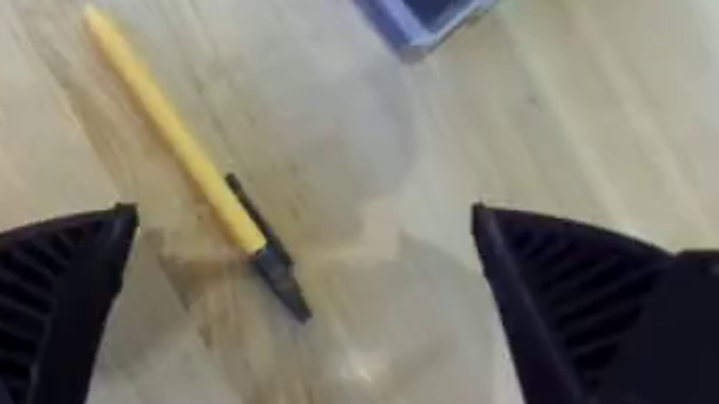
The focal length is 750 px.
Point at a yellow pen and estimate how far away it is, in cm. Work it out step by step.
Location: (250, 231)
Edges: (93, 7), (308, 317)
Span in pixels = √((308 - 93)² + (317 - 7)²) = 377 px
Physical span ≈ 14.6 cm
Depth = focal length × physical span / span in pixels = 750 × 14.6 / 377 = 29.0 cm
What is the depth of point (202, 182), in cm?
29.0
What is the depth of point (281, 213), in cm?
30.4
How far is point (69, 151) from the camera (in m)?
0.287
